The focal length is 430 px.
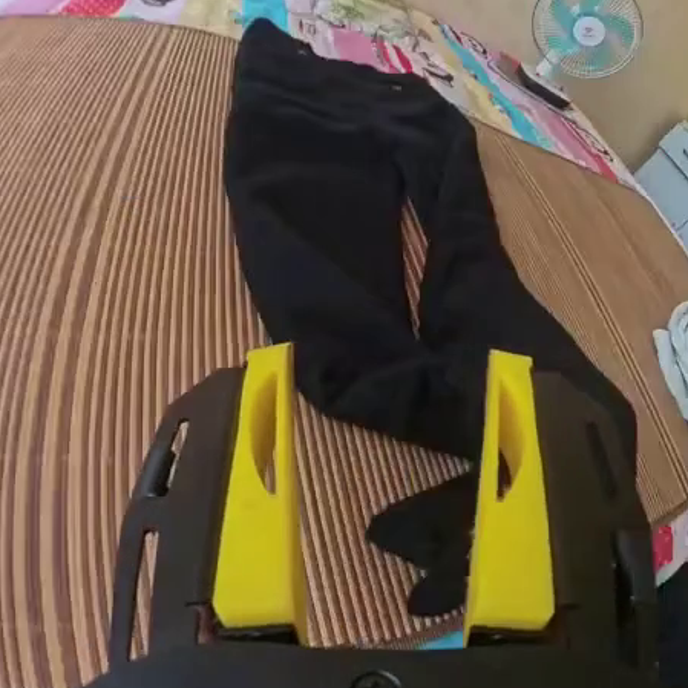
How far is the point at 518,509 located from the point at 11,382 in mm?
291

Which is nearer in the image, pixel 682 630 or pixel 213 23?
pixel 682 630

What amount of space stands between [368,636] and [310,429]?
0.14 meters

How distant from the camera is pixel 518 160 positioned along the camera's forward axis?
758 millimetres

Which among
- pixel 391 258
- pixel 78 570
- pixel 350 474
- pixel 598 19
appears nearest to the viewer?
pixel 78 570

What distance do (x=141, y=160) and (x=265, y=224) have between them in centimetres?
15.0

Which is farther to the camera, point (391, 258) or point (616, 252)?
point (616, 252)

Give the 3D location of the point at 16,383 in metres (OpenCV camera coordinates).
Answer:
(-0.209, 0.023, 0.232)

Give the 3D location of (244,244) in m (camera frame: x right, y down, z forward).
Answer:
(-0.084, -0.083, 0.355)

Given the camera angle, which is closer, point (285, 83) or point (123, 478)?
point (123, 478)

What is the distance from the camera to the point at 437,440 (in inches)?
12.35

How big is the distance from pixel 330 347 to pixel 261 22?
0.65 meters

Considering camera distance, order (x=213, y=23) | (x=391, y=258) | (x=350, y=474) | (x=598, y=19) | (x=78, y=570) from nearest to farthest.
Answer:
(x=78, y=570), (x=350, y=474), (x=391, y=258), (x=213, y=23), (x=598, y=19)

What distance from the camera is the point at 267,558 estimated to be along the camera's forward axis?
0.226ft

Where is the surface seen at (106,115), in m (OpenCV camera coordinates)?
(-0.262, -0.244, 0.397)

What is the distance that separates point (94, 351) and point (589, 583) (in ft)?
0.97

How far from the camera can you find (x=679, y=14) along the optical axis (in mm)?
1098

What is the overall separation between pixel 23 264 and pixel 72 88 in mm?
279

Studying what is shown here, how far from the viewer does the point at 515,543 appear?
6.7cm

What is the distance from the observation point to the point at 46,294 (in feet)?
0.89

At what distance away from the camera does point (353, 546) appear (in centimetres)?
25.7

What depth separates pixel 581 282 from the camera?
0.59 metres

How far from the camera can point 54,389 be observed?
0.24 m
